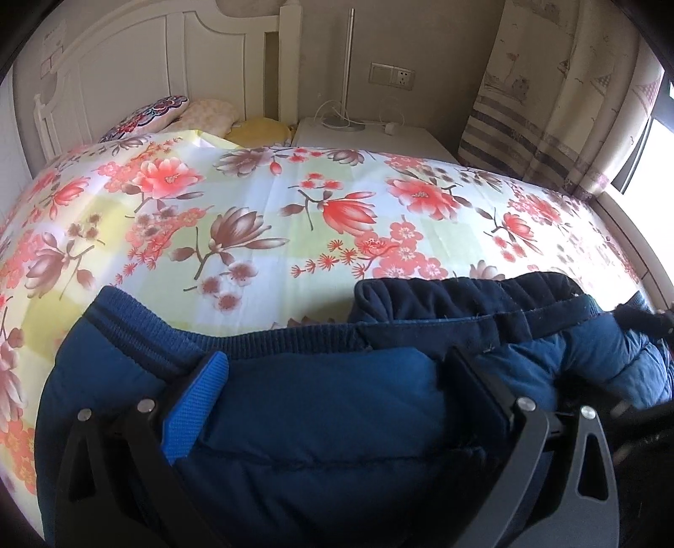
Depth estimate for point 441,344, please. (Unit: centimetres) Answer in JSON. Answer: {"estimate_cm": 12}
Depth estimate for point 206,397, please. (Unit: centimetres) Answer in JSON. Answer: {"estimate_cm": 9}
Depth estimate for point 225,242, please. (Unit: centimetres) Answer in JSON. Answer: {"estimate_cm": 20}
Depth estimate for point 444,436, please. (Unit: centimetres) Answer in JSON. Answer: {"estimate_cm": 9}
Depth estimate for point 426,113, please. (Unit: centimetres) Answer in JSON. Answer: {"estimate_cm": 88}
